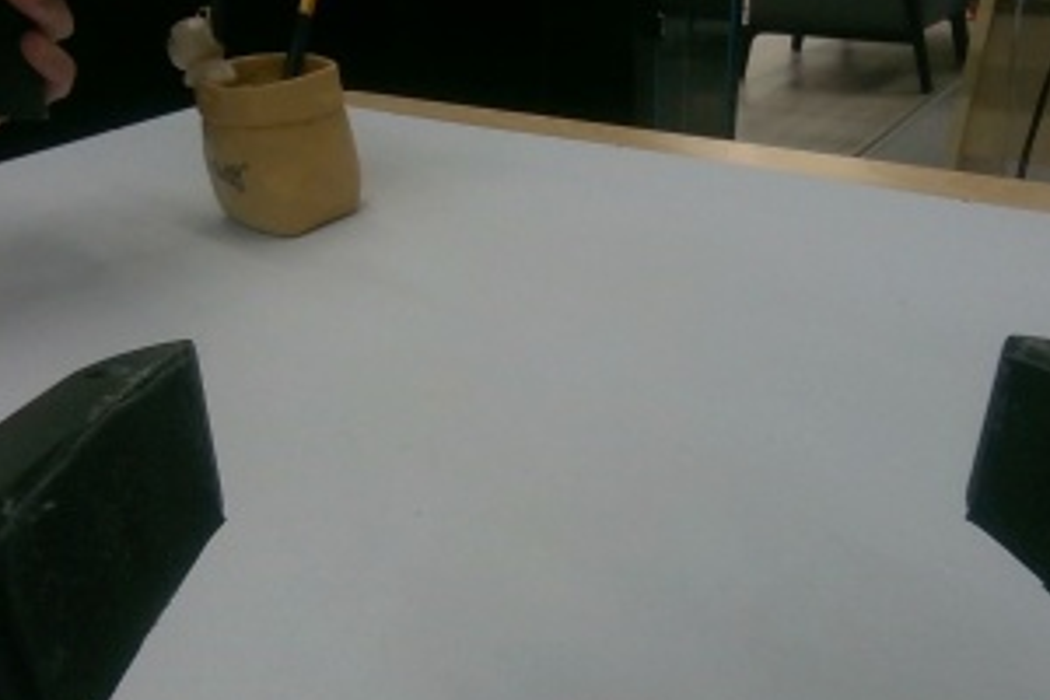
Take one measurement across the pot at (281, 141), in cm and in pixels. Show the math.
Actual size ≈ 7.8 cm
Edges: (204, 162), (347, 126)
Apparent size = √((347 − 204)² + (162 − 126)²) = 147 px
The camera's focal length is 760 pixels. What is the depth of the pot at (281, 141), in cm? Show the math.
Distance from the camera = focal length × actual size / apparent size = 760 × 7.8 / 147 = 40.3 cm
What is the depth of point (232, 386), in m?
0.285
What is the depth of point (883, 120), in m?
2.730
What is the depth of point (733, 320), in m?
0.297
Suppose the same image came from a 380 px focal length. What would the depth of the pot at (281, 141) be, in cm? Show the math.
Distance from the camera = focal length × actual size / apparent size = 380 × 7.8 / 147 = 20.2 cm
